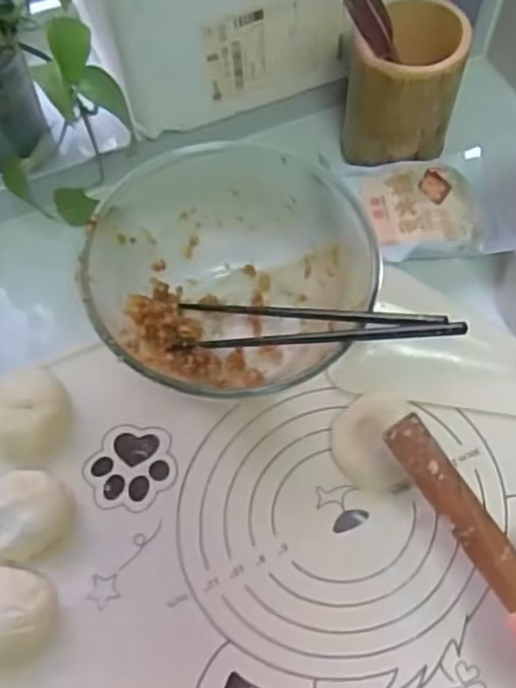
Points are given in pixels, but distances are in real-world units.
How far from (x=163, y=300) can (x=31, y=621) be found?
25.3cm

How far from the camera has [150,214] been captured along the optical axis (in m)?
0.54

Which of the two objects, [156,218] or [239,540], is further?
[156,218]

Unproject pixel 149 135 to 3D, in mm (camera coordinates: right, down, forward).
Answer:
(-92, -176, 602)

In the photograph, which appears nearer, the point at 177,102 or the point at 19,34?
the point at 19,34

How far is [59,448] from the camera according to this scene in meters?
0.51

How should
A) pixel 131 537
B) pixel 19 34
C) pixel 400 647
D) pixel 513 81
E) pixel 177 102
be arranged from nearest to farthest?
pixel 400 647, pixel 131 537, pixel 19 34, pixel 177 102, pixel 513 81

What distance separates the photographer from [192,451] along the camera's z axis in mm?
504

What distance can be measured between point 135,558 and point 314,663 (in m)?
0.14

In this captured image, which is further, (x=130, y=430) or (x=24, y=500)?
(x=130, y=430)

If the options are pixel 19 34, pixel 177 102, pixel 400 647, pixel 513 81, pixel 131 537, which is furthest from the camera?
pixel 513 81

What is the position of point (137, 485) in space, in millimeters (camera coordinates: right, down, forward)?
(-89, 105, 493)

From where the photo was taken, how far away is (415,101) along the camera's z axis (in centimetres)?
54.4

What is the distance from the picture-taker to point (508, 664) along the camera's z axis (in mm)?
417

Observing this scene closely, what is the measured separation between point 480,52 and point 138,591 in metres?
0.59

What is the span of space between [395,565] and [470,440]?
11.4cm

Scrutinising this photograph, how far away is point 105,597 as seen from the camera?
0.45m

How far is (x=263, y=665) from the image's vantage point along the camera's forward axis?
1.408 ft

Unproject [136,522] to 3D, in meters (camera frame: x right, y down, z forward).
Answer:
(-0.087, 0.129, 0.479)

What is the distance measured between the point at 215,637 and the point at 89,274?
0.26 meters

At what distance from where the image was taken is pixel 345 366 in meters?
0.52

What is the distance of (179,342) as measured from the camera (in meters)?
0.52

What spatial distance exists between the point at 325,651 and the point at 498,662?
0.12 metres
